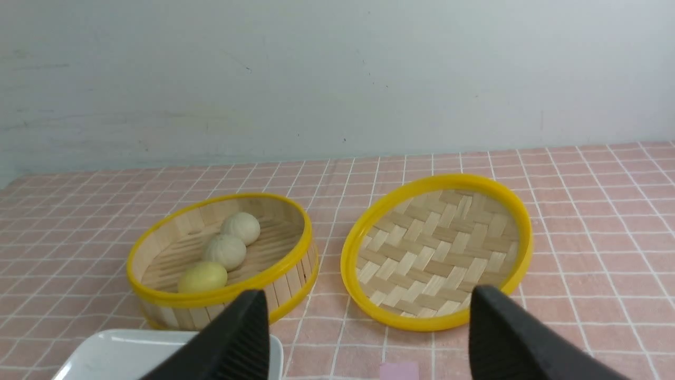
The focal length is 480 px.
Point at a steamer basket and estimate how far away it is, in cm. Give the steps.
Position in the image: (277, 269)
Edges: (126, 271), (317, 252)
Span in pixels = √((317 - 126)² + (271 - 252)²) = 192 px
Physical span ≈ 22.3 cm
Distance = focal length × physical span / span in pixels = 480 × 22.3 / 192 = 55.8 cm
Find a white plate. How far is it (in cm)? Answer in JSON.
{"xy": [118, 354], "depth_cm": 51.6}
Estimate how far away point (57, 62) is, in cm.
89.5
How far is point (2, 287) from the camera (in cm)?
67.8
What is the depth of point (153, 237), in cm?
63.3
